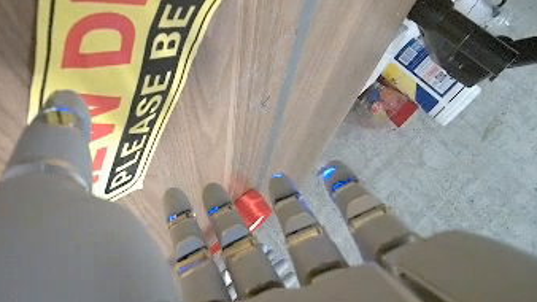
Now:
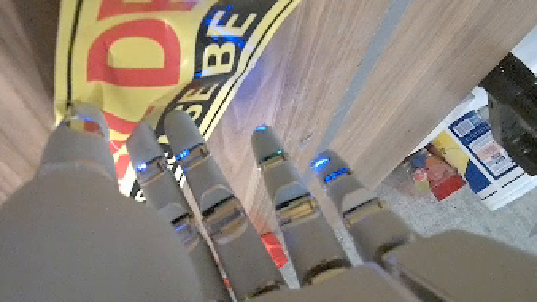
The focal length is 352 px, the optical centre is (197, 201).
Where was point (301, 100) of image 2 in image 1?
[254, 72]
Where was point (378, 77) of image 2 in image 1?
[314, 37]
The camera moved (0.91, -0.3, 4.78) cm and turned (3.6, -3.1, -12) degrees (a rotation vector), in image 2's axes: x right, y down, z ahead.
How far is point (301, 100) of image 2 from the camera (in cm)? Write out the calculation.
Match in image 1: (254, 72)
Lens distortion: small, but non-square pixels can throw off triangulation
Estimated depth ~ 21.4 cm
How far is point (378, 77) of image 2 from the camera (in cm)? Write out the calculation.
Match in image 1: (314, 37)
Lens distortion: small, but non-square pixels can throw off triangulation
Estimated depth ~ 23.9 cm
